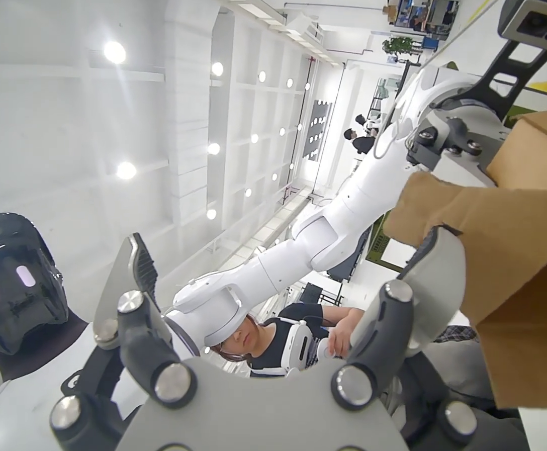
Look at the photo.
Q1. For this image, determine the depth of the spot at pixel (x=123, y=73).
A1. around 11.9 ft

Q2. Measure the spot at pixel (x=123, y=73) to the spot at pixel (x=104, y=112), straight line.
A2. around 2.3 ft

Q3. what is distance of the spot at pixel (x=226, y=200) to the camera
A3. around 19.5 ft

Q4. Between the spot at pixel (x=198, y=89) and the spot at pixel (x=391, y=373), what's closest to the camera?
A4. the spot at pixel (x=391, y=373)

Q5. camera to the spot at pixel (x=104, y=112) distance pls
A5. around 11.9 ft

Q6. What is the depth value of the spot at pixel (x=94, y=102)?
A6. around 11.4 ft

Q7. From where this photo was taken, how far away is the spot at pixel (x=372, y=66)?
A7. around 18.7 ft

